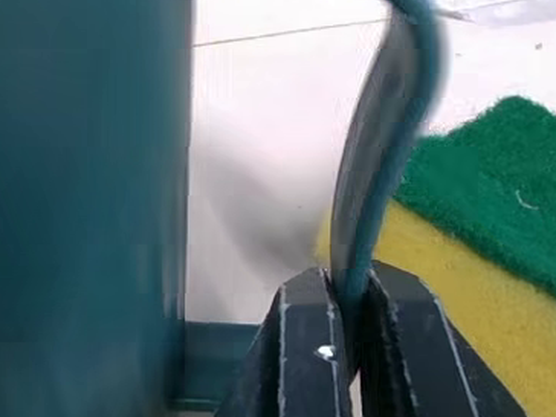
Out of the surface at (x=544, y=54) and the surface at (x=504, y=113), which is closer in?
The surface at (x=504, y=113), by the look of it.
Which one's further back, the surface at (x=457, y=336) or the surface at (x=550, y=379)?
The farther one is the surface at (x=550, y=379).
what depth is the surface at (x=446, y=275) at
About 0.135 metres.
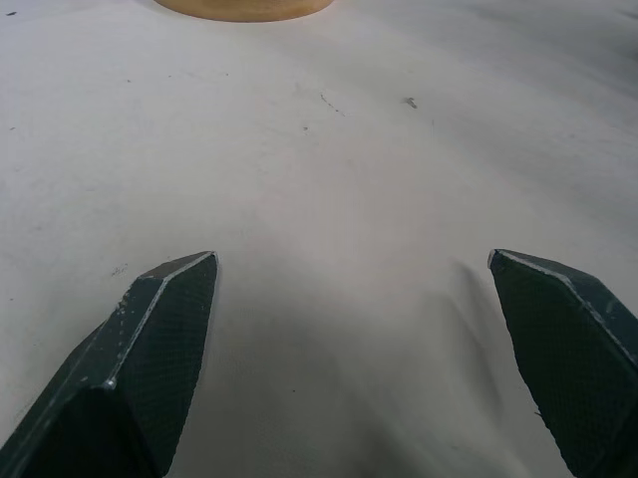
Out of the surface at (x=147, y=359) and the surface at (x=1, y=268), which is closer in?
The surface at (x=147, y=359), by the look of it.
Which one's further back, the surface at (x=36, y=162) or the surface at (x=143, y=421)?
The farther one is the surface at (x=36, y=162).
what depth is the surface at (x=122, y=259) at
About 0.110 metres.
